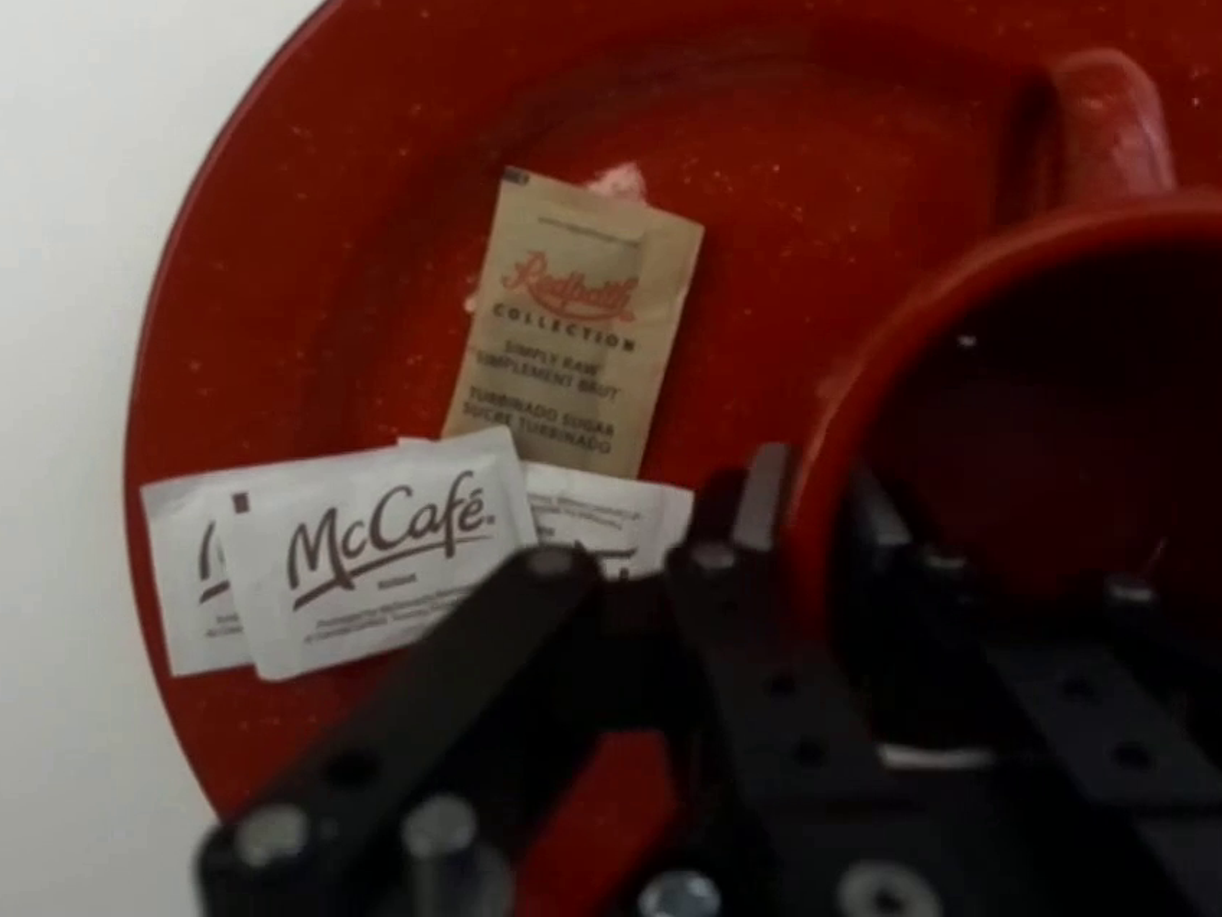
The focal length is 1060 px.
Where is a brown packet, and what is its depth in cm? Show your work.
Location: (577, 326)
Endpoints: (533, 460), (606, 196)
Apparent size = √((606 − 533)² + (460 − 196)²) = 274 px
Physical size ≈ 5.8 cm
Depth = focal length × physical size / apparent size = 1060 × 5.8 / 274 = 22.4 cm
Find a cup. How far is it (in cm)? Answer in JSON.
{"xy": [1201, 224], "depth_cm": 12.2}
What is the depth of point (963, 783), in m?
0.094
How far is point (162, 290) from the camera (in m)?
0.220
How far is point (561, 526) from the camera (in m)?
0.226
